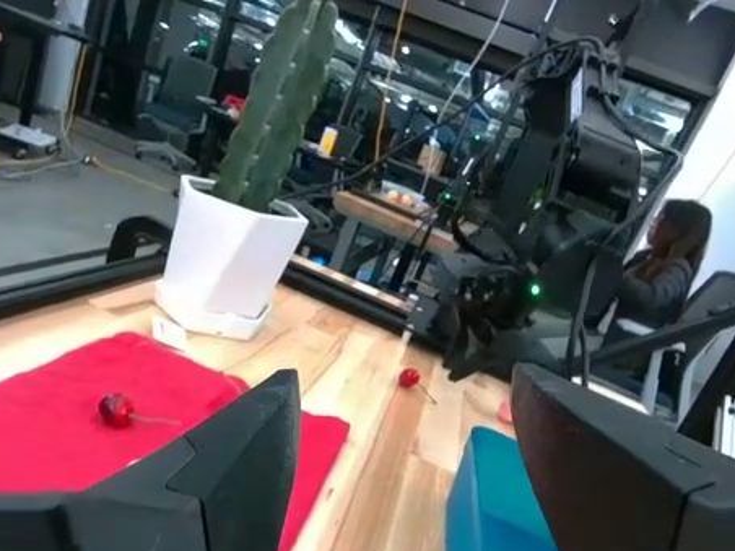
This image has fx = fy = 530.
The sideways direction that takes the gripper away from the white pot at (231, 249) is right.
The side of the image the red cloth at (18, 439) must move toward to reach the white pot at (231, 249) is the right.
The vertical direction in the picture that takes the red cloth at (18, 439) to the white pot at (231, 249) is up.
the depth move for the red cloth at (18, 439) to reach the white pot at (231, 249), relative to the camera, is farther
